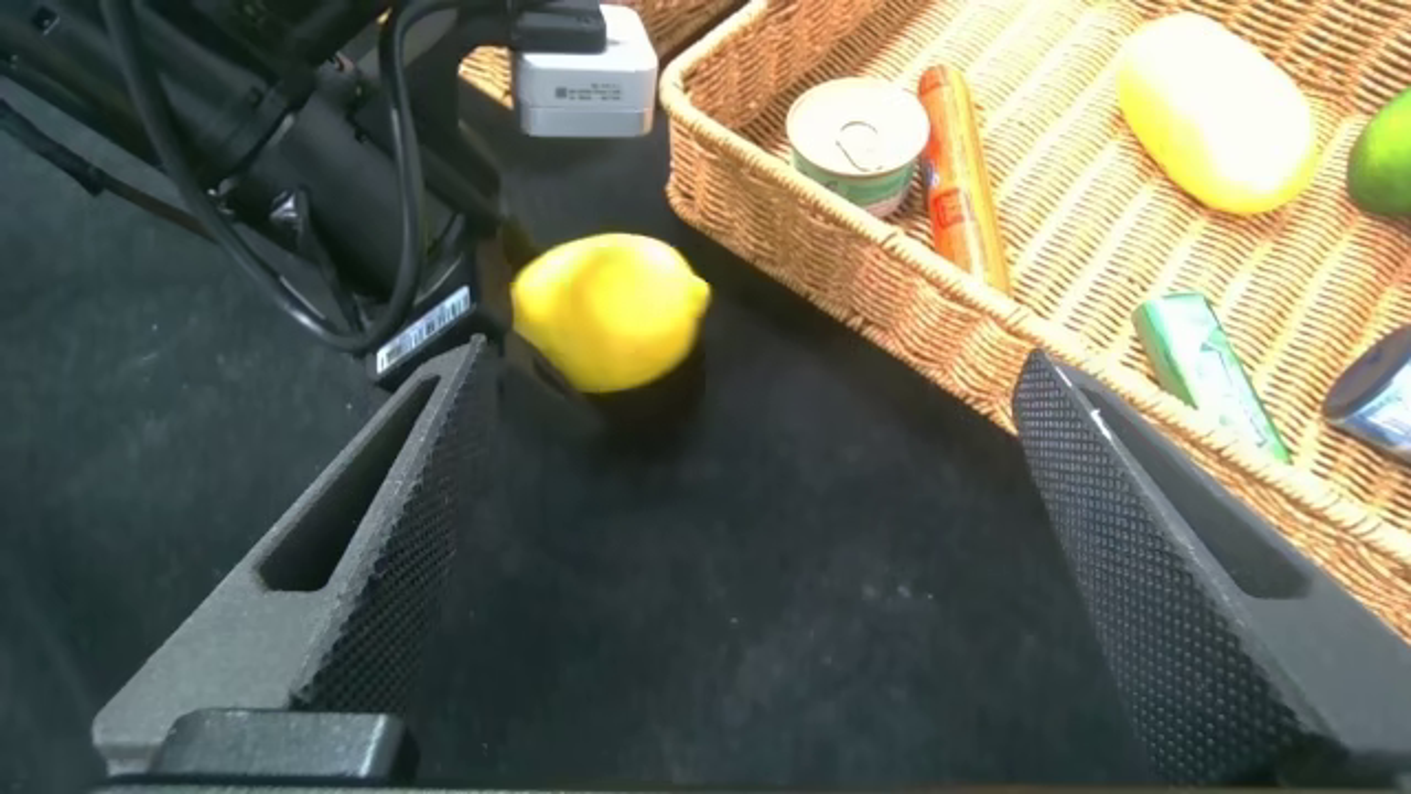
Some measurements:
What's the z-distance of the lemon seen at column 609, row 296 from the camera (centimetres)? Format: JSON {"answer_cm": 28}
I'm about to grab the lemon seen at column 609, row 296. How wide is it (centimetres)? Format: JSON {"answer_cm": 7}
